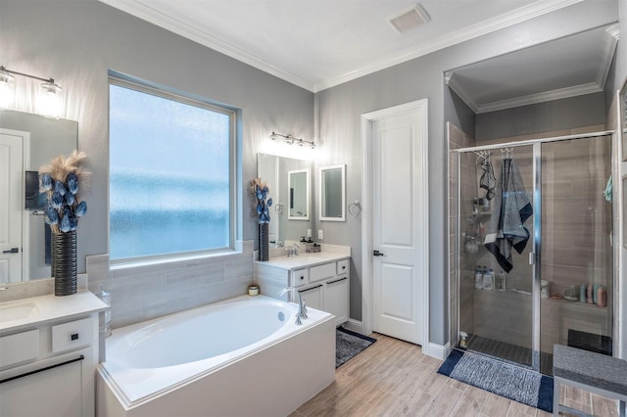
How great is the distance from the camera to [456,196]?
2982 mm

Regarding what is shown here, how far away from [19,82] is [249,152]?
1.71m

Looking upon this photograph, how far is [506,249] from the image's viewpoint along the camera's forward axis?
2.93 m

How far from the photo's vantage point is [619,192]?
1.98 m

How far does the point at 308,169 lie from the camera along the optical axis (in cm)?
373

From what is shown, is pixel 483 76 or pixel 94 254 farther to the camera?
pixel 483 76

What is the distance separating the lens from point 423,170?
291 cm

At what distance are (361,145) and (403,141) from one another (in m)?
0.45

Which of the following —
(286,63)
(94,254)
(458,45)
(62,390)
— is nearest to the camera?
(62,390)

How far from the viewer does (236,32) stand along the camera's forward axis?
8.70ft

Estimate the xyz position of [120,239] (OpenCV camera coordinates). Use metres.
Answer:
(-1.51, 0.24, 2.34)

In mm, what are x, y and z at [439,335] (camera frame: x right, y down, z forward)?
(1179, 1189, 2803)

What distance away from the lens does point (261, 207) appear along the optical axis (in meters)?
3.06

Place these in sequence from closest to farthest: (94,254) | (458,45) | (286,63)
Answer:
(94,254) → (458,45) → (286,63)

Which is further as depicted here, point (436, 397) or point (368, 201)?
point (368, 201)

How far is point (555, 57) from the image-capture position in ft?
8.35

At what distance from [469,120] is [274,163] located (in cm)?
238

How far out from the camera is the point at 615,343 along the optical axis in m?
2.25

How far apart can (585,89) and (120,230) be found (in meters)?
4.61

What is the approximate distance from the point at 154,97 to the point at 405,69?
2373 mm

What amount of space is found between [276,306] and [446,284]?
5.24ft

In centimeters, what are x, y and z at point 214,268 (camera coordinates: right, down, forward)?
(-92, 56, 278)
